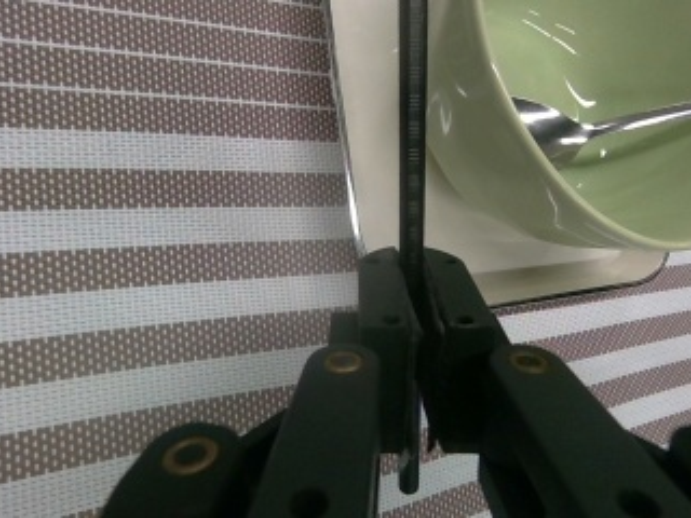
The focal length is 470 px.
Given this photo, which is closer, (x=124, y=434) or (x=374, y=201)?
(x=124, y=434)

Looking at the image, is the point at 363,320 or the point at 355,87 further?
the point at 355,87

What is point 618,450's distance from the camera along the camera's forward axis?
5.3 cm

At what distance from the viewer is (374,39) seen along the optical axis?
172mm

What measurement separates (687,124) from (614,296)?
78 mm

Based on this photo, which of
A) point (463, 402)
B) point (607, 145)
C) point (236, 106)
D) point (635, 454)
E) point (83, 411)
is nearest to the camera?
point (635, 454)

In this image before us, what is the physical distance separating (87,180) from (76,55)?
0.121 feet

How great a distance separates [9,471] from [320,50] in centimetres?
15.4

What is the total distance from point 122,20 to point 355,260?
102 millimetres

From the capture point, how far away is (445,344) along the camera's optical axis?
0.254ft

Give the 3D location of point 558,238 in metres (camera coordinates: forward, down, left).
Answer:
(0.142, -0.006, -0.065)

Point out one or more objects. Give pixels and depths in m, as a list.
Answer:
- black chopstick [413, 119]: 0.091 m
- glossy glazed green bowl [646, 180]: 0.169 m
- striped placemat [119, 216]: 0.134 m
- shiny metal spoon [648, 115]: 0.159 m

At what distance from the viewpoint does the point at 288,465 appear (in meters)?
0.053

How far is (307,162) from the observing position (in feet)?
0.518

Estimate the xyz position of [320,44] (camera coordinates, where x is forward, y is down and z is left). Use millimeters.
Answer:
(166, -76, 9)

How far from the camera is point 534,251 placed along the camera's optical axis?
18.7cm

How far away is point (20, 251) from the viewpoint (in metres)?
0.124

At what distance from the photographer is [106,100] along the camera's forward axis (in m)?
0.137
